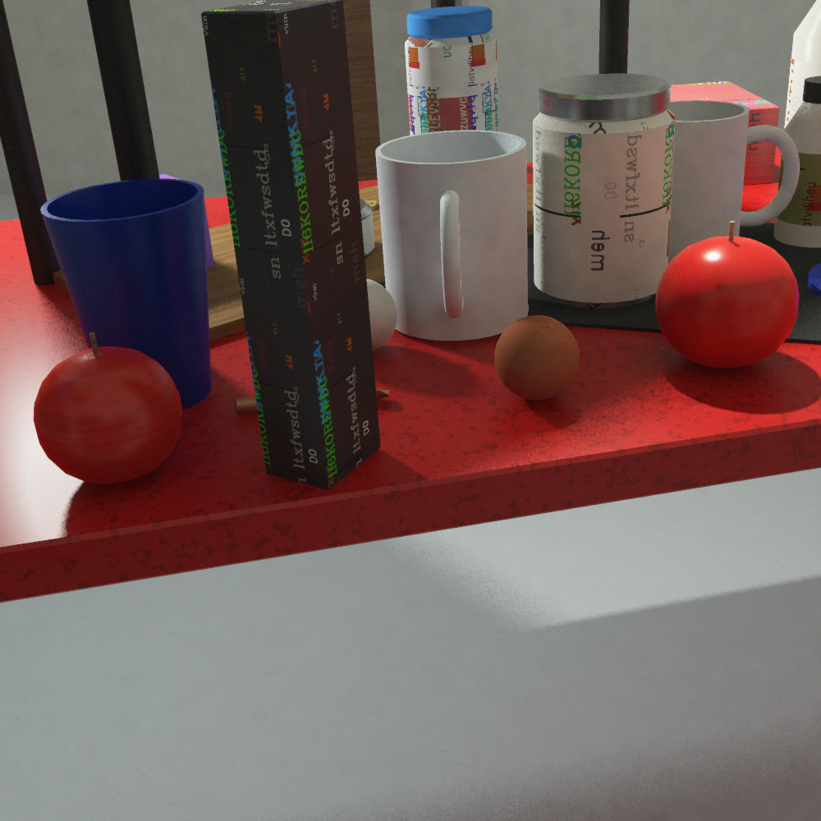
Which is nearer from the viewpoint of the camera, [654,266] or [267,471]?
[267,471]

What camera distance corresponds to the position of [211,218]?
876mm

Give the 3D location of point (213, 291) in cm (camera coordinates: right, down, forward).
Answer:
(-13.0, -7.9, 68.7)

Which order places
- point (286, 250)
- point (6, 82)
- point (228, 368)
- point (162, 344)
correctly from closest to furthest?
point (286, 250), point (162, 344), point (228, 368), point (6, 82)

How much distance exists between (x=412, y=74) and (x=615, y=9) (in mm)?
155

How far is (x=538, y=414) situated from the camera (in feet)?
1.690

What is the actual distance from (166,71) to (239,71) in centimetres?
344.3

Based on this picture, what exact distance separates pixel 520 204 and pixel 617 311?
0.093 m

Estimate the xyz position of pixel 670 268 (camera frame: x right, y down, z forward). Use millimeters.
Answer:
(135, -74, 538)

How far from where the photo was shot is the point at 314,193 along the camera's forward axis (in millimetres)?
411

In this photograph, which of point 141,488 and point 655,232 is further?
point 655,232

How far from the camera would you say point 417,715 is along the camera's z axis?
1.291 meters

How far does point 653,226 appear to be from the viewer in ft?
2.003

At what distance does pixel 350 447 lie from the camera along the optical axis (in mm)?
469

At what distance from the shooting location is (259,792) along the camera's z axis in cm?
119.5

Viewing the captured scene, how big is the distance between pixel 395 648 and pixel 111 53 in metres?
1.023

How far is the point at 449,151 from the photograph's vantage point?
0.634 metres
